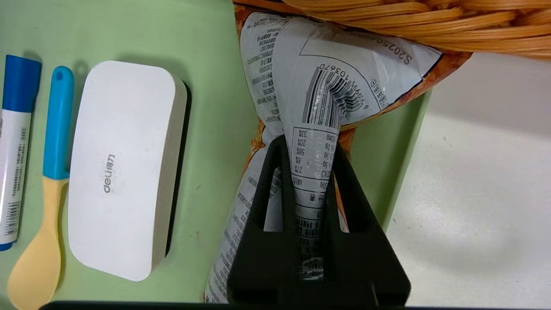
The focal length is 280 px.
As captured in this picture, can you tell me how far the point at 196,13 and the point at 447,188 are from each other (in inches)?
7.25

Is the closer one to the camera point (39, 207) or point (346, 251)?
point (346, 251)

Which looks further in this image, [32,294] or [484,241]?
[32,294]

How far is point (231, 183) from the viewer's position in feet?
0.586

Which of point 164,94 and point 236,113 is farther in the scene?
point 236,113

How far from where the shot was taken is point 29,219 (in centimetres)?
21.2

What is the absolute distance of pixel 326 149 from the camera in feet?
0.339

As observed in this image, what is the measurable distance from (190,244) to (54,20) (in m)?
0.186

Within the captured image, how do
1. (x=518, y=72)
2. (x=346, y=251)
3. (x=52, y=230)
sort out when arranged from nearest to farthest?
1. (x=346, y=251)
2. (x=518, y=72)
3. (x=52, y=230)

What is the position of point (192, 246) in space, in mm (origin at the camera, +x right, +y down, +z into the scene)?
(-57, 58, 186)

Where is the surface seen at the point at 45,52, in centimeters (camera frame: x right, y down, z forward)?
(-16.8, -7.7, 20.2)

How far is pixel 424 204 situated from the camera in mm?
159

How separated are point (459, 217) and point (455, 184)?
19mm

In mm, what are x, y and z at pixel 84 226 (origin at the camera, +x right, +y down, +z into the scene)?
(-117, 41, 168)

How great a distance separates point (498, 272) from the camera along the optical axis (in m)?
0.153

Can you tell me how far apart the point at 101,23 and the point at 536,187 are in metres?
0.285

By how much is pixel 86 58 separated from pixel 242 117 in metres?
0.123

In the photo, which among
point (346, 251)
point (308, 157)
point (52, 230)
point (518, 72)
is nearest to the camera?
point (346, 251)

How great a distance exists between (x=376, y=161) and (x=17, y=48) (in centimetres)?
26.6

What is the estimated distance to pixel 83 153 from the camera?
163 millimetres

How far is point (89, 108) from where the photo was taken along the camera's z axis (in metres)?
0.162

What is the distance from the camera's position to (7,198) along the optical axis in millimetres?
202

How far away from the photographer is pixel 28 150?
21.0 cm
